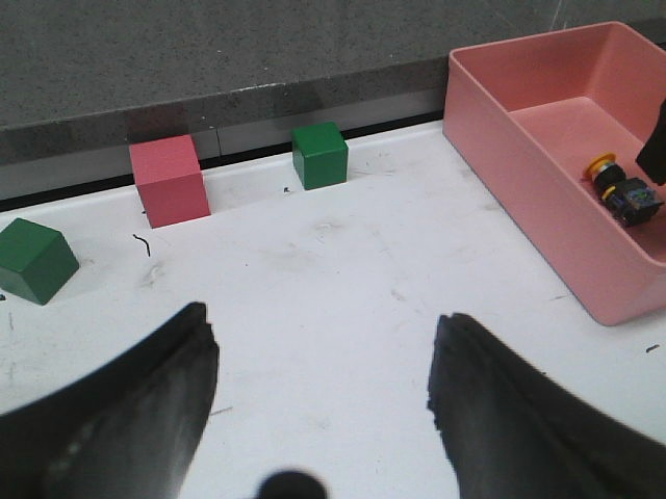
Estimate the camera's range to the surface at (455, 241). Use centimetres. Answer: 50.9
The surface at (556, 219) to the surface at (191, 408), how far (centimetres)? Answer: 42.7
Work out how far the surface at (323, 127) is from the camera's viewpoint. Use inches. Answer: 21.6
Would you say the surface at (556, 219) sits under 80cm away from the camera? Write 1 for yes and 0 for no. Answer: 1
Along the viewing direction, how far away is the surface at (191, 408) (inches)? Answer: 3.9
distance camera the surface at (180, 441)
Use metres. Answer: 0.094
